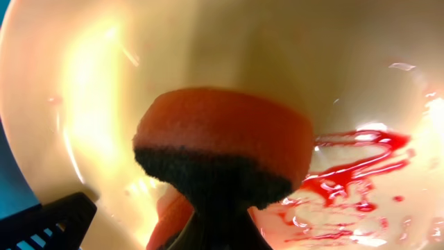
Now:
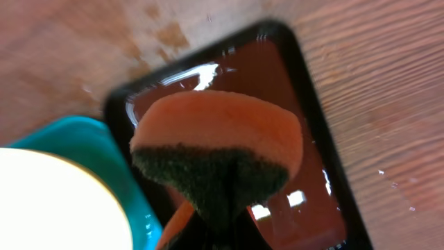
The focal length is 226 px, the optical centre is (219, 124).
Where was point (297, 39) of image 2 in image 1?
out of view
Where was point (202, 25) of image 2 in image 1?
out of view
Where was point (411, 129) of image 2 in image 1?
out of view
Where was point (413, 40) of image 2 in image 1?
out of view
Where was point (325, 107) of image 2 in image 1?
out of view
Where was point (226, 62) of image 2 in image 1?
out of view
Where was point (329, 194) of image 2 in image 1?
out of view
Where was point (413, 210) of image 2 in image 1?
out of view
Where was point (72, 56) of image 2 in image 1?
out of view
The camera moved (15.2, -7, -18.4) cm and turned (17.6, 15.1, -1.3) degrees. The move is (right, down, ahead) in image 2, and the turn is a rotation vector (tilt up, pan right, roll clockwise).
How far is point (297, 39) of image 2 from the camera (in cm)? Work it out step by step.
Match in image 1: out of view, so can't triangulate
Depth by eye ≈ 22.8 cm
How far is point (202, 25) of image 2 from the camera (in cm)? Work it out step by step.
Match in image 1: out of view, so can't triangulate
Depth by eye ≈ 22.8 cm
